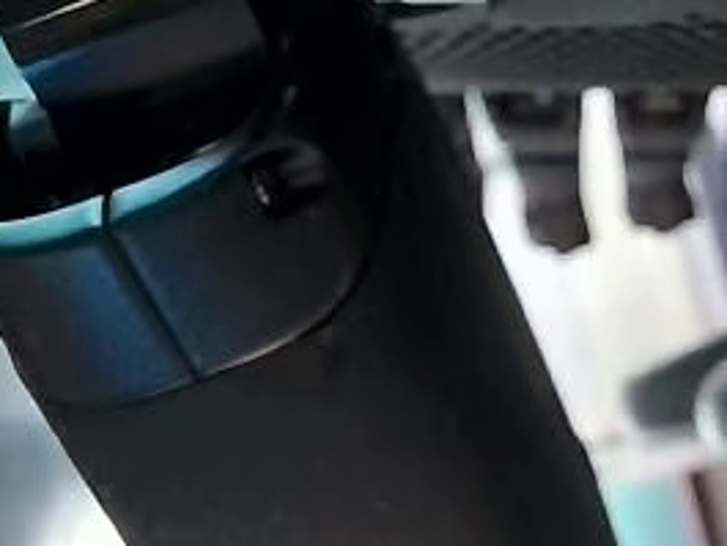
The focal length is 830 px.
How far from point [355, 508] is point [492, 473]? Answer in centimetres.
1 cm.
How far from point [561, 434] is point [39, 86]? Answer in centimetres.
4 cm.
How far from point [379, 500] is point [465, 264]? Answer in centimetres.
2 cm.
Find the distance between point [492, 473] and the camera. Answer in centimetres.
6 cm.
